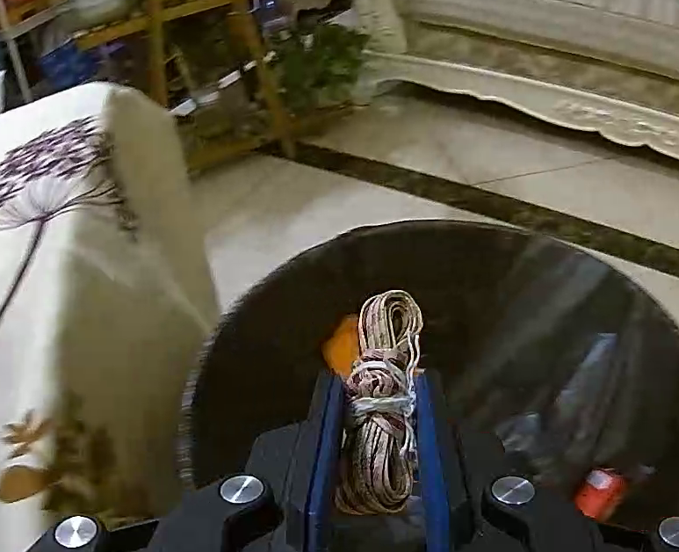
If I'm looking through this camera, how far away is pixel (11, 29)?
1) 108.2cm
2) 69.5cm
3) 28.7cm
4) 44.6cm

1)

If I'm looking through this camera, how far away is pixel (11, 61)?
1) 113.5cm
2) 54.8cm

1)

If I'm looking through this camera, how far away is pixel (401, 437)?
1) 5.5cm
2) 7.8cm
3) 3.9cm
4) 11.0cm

4)

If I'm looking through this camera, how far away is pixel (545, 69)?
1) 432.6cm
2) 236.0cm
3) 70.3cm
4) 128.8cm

4)

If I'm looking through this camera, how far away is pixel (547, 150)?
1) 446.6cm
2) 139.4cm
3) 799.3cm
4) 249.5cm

2)

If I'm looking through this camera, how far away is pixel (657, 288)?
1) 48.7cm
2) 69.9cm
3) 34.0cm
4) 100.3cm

4)

